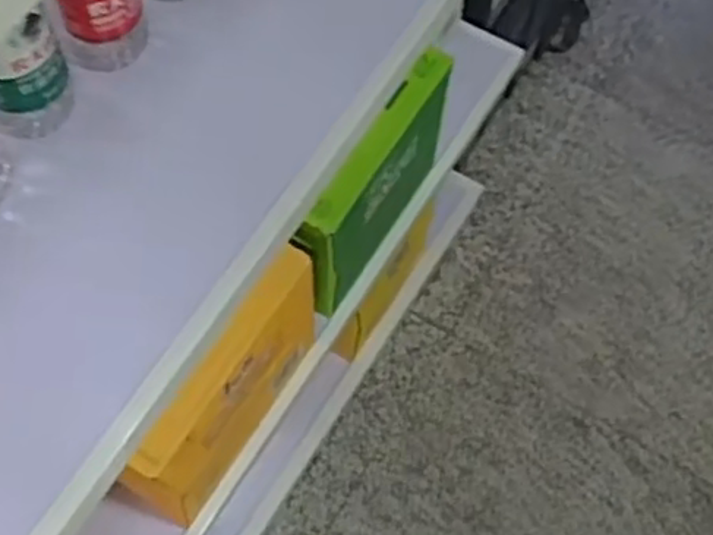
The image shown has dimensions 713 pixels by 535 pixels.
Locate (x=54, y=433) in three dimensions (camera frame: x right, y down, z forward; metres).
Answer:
(-0.209, 0.115, 0.619)

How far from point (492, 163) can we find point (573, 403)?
465 mm

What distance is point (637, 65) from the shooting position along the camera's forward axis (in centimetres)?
173.5

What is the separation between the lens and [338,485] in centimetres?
136.5

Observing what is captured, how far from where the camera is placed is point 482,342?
4.858 feet

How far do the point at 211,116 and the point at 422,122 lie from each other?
11.82 inches

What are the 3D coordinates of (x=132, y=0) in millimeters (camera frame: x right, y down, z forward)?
(-162, -193, 651)

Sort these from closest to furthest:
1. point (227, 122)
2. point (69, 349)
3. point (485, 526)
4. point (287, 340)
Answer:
point (69, 349) < point (227, 122) < point (287, 340) < point (485, 526)

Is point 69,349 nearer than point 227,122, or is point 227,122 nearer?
point 69,349

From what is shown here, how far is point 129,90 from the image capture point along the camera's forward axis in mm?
692

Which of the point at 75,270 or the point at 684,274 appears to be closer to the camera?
the point at 75,270

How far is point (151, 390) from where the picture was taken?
587 mm

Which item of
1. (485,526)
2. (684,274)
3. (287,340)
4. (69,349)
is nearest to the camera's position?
(69,349)

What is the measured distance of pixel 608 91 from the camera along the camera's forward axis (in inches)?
67.40

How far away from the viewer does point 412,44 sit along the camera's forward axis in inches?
28.15

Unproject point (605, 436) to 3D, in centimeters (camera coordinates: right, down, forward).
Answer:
(39.1, 26.5, 142.4)

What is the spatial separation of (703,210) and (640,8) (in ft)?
1.521

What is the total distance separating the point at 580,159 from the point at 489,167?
164mm

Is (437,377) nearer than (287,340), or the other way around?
(287,340)

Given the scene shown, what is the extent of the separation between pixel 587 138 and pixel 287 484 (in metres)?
0.838

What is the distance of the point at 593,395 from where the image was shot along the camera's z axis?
1452mm

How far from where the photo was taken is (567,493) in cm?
138.5

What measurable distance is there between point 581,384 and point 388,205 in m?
0.634
